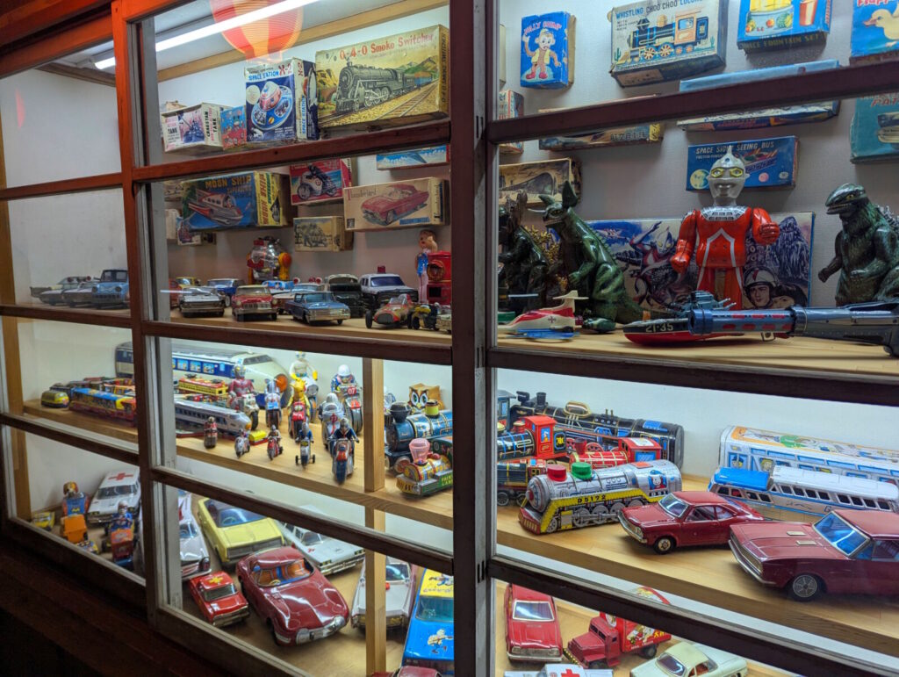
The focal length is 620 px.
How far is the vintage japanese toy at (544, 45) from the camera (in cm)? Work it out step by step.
Edges: (548, 12), (548, 89)
True size ≈ 16.0 cm
Size in pixels = 89 − 12 = 77 px
Depth = focal length × true size / size in pixels = 620 × 16.0 / 77 = 128.8 cm
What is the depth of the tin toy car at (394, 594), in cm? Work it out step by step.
Edges: (388, 557), (388, 629)
True size ≈ 17.0 cm
Size in pixels = 629 − 557 = 72 px
Depth = focal length × true size / size in pixels = 620 × 17.0 / 72 = 146.4 cm
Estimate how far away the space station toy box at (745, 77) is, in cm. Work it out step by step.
Edges: (677, 122), (839, 103)
True size ≈ 28.7 cm
Size in pixels = √((839 − 677)² + (122 − 103)²) = 163 px
Depth = focal length × true size / size in pixels = 620 × 28.7 / 163 = 109.2 cm
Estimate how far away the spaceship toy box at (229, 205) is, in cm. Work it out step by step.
Edges: (181, 204), (289, 197)
True size ≈ 32.2 cm
Size in pixels = √((289 − 181)² + (204 − 197)²) = 108 px
Depth = focal length × true size / size in pixels = 620 × 32.2 / 108 = 184.9 cm
